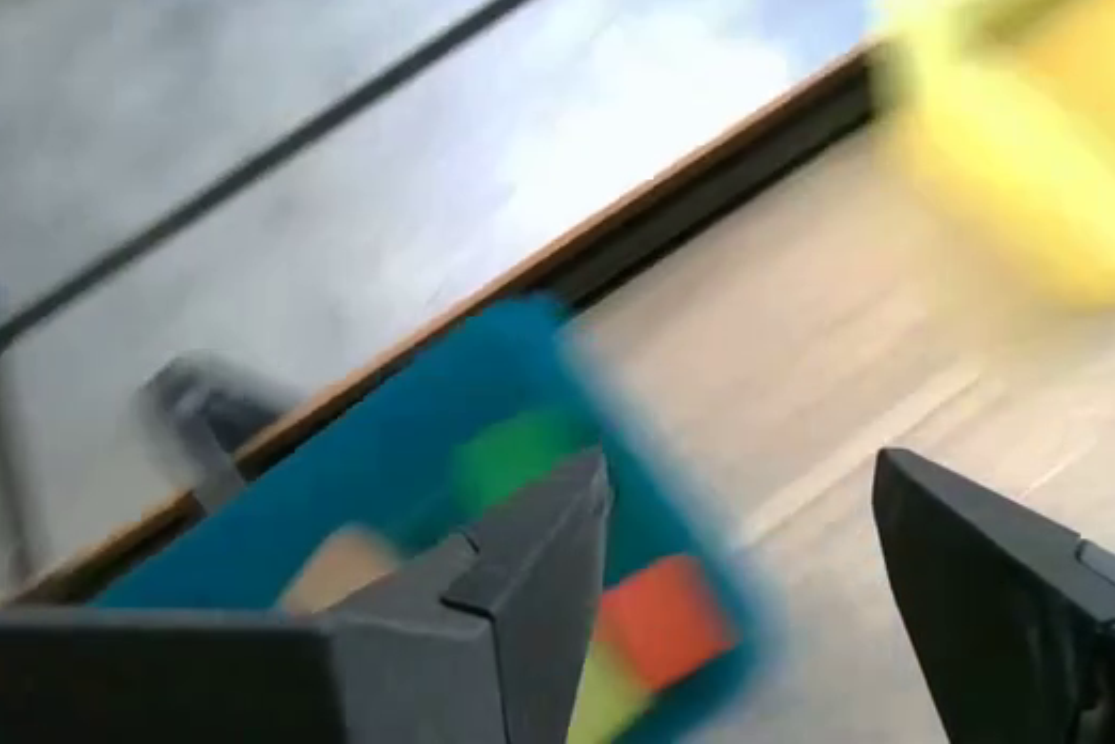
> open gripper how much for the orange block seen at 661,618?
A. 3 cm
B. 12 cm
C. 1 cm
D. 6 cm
A.
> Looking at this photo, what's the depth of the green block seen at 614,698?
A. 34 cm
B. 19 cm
B.
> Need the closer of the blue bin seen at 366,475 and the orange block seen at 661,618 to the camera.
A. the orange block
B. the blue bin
A.
